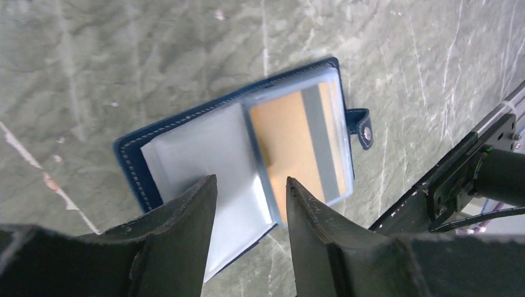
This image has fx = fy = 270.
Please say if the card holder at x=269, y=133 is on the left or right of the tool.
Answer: right
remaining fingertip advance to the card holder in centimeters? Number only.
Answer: 3.0
